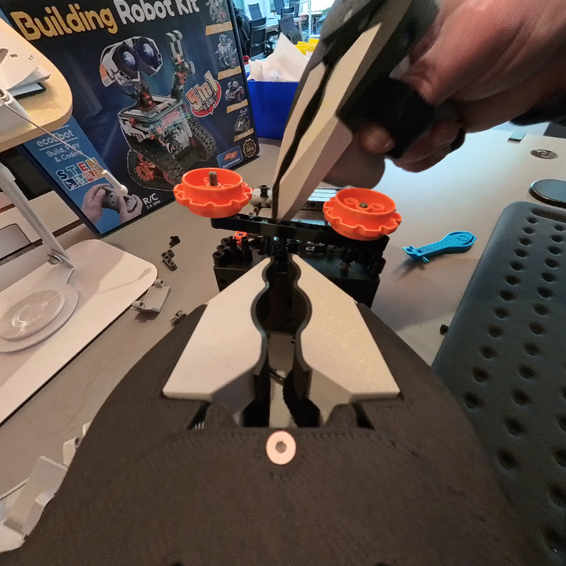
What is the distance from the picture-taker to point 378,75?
0.348 feet

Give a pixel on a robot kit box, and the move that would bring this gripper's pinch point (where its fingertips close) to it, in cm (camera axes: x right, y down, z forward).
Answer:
(138, 92), offset (-18.4, -22.7, 15.0)

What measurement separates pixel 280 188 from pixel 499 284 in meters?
0.220

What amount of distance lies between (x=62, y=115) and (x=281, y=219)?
23.4 centimetres

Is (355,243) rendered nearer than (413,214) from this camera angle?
Yes

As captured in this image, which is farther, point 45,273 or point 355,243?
point 45,273

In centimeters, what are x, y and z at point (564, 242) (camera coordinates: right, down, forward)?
(28.4, -4.1, 23.9)

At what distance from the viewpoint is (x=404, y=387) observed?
6.5 cm

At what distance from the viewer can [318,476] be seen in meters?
0.045

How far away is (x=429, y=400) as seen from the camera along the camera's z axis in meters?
0.062

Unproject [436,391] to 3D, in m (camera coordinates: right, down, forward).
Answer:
(0.041, 0.029, 0.064)

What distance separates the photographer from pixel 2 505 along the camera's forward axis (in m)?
0.160

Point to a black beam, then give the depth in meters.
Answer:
[245,221], 0.134 meters

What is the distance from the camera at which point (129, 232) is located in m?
0.352

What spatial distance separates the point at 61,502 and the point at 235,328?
2.07 inches

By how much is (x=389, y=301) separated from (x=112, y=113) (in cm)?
39.6

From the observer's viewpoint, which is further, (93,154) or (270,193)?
(93,154)

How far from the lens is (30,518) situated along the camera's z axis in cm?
14.5

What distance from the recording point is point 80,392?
0.679ft
